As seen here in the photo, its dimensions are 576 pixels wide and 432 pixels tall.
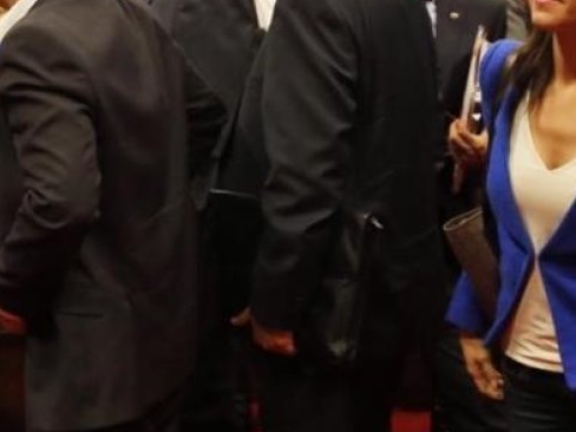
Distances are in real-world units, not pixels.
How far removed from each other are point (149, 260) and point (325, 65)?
0.45m

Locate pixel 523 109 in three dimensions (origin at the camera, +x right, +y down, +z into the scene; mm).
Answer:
(351, -160, 2189)

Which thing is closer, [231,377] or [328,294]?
[328,294]

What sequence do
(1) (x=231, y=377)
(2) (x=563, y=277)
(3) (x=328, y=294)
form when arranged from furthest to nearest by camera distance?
(1) (x=231, y=377) > (3) (x=328, y=294) > (2) (x=563, y=277)

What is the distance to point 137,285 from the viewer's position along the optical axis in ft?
7.66

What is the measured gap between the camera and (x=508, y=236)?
85.6 inches

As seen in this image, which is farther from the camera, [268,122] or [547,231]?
[268,122]

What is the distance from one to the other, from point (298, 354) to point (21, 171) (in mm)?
624

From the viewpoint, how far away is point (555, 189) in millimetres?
2078

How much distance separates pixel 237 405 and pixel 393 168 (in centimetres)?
93

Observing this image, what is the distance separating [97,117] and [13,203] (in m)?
0.19

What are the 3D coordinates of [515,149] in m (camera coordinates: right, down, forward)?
(0.34, -0.10, 2.17)

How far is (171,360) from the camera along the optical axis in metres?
2.40

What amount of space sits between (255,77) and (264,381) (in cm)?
56

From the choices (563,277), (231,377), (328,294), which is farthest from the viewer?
(231,377)

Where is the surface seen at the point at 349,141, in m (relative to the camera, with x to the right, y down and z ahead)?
(0.11, -0.13, 2.51)

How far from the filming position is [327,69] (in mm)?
2464

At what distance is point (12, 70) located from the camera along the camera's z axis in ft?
7.27

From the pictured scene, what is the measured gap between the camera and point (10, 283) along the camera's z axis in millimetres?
2226

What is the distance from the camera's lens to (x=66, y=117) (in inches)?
86.1

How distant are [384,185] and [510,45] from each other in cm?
38

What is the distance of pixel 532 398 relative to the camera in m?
2.14

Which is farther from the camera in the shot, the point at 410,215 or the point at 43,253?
the point at 410,215
